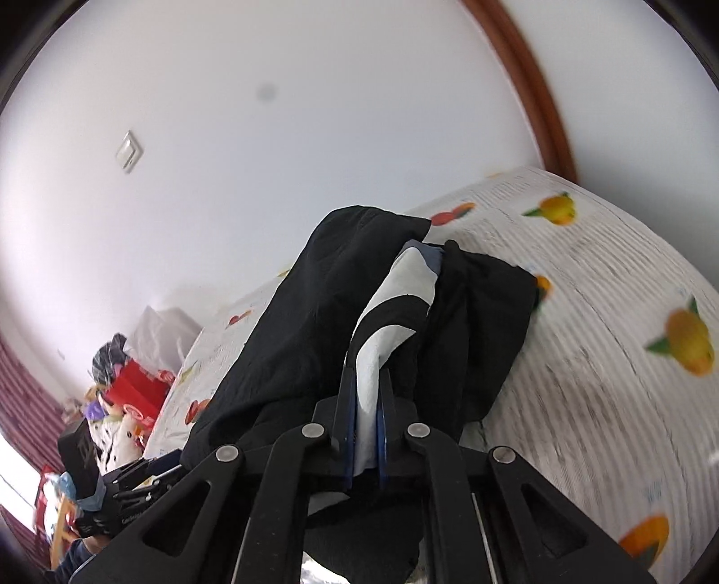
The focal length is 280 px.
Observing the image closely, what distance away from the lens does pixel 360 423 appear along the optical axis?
0.090 m

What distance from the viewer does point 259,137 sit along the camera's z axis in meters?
0.424

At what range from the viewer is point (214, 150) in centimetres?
43.3

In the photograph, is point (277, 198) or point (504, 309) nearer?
point (504, 309)

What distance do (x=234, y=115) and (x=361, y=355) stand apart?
526 mm

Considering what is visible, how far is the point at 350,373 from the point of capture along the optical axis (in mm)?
109

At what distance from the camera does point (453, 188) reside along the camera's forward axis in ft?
1.554

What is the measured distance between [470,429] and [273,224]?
0.514 m

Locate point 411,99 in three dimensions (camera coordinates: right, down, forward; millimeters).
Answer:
(81, -348, 376)

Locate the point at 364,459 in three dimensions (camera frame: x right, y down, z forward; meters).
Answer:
(0.000, 0.051, 0.080)

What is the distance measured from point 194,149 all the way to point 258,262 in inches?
11.73

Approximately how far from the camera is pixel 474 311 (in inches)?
7.60

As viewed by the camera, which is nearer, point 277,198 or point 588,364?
point 588,364

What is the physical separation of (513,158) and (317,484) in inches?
22.31

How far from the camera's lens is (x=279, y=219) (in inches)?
20.72

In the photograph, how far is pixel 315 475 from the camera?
0.063 m

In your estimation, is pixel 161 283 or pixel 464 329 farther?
pixel 161 283

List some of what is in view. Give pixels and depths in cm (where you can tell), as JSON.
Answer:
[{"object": "red box", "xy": [135, 391], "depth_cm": 62.3}, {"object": "white wall", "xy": [270, 179], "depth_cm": 47.6}, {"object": "black garment", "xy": [315, 323]}]
